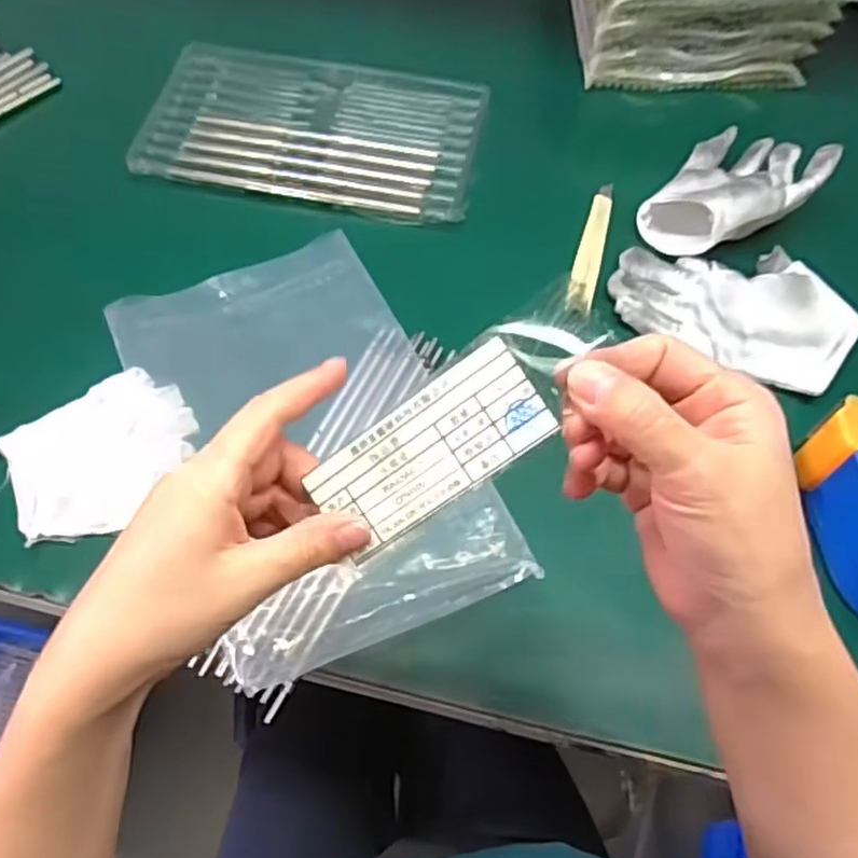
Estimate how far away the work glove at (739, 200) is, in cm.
56.0
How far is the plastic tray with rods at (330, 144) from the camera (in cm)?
63.0
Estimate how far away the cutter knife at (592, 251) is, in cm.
57.2
